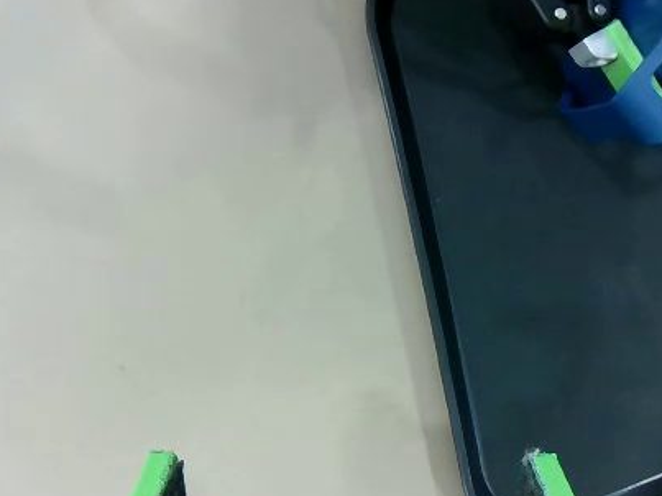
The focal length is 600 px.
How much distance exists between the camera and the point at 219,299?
0.947 feet

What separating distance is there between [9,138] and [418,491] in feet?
0.95

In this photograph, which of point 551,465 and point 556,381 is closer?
point 551,465

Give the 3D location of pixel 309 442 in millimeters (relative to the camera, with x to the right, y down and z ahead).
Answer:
(-11, 99, 291)

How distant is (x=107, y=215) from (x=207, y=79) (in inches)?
3.33

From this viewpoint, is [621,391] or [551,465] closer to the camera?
[551,465]

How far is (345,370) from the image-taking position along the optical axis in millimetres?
293

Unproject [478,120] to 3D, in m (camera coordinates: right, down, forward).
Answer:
(0.075, -0.066, 0.294)

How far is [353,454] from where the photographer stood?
0.961ft

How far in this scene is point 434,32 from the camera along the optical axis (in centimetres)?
29.2

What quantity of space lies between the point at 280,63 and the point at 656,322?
25.0cm

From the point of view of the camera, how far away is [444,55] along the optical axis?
0.960ft

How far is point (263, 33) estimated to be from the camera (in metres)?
0.29

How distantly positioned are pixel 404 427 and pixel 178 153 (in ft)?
0.59

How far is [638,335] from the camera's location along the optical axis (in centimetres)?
30.0

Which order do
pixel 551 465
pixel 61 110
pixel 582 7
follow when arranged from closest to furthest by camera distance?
pixel 551 465 → pixel 582 7 → pixel 61 110

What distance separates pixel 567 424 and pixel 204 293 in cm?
20.6

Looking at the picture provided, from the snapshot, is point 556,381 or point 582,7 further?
point 556,381

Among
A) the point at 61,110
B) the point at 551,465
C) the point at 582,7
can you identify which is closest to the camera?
the point at 551,465

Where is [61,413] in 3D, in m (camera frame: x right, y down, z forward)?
(-0.143, 0.084, 0.283)

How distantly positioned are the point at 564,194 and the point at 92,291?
0.817 feet

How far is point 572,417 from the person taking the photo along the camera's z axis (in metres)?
0.30

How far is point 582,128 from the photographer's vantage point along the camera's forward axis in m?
0.29
